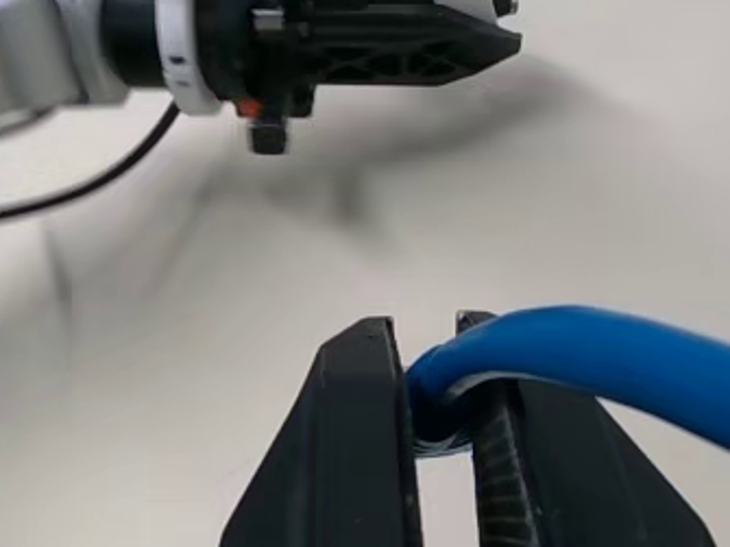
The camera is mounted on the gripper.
Depth reading at point (635,203)? Tell me briefly.
=> 267 mm or so.
Depth reading at point (445,245)? Tell me briefly.
=> 285 mm or so.
Depth reading at point (567,114)? Tell me briefly.
=> 308 mm or so.
Depth reading at point (62,282)? Tell me briefly.
=> 355 mm or so.
Depth reading at point (186,73)? Tell me briefly.
=> 283 mm or so.
Depth reading at point (628,480)? Tell me briefly.
=> 70 mm or so.
How far is point (628,480) away from point (62,282)? Tell me briefly.
=> Looks like 321 mm.
